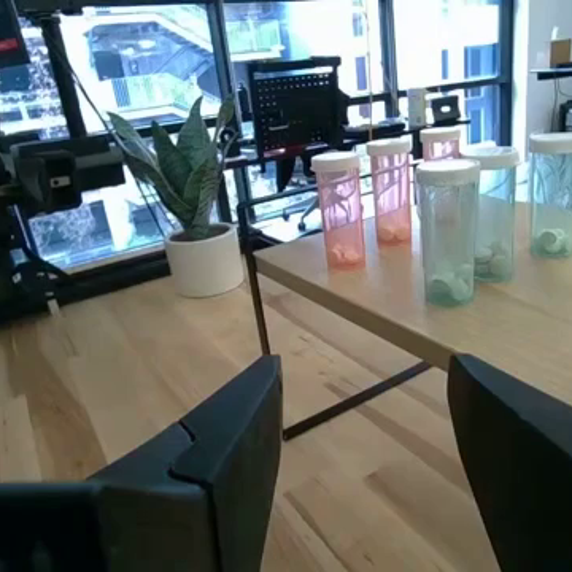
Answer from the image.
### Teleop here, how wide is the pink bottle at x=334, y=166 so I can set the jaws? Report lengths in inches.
0.9 inches

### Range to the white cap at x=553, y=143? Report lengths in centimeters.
24.9 centimeters

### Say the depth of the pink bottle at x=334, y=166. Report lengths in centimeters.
26.8 centimeters

